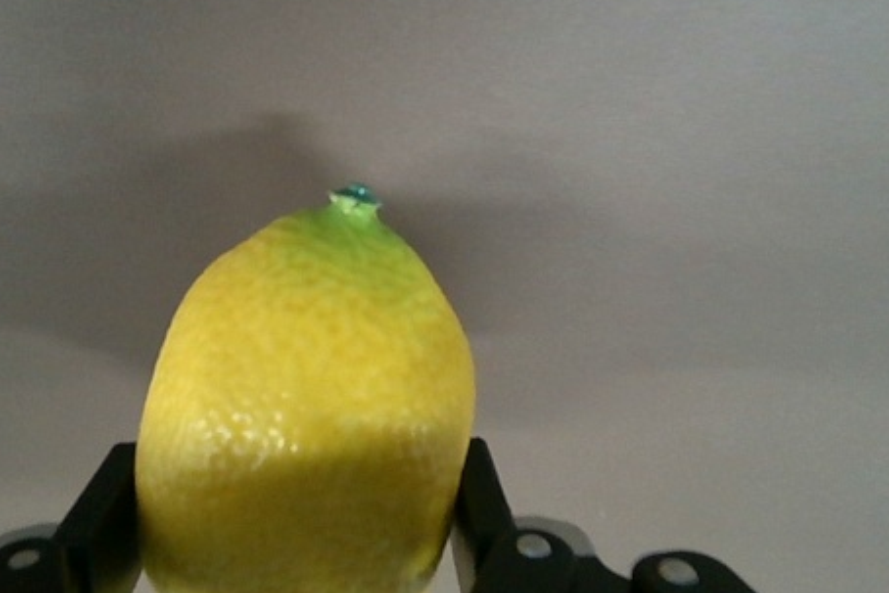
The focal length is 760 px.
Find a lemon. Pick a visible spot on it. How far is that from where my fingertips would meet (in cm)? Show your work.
Where the fingertips would meet: at (299, 468), depth ≈ 16.4 cm
Lemon: at (308, 415), depth ≈ 12.5 cm
Forward = object depth − fingertip depth = 12.5 − 16.4 = -3.9 cm
Right of the fingertips ≈ 0.4 cm
Down from the fingertips ≈ -2.3 cm
Straight-line distance = √(forward² + right² + down²) = √((-3.9)² + 0.4² + (-2.3)²) = 4.5 cm
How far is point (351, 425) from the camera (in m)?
0.13
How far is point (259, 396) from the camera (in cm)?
12.6
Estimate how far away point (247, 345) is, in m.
0.13
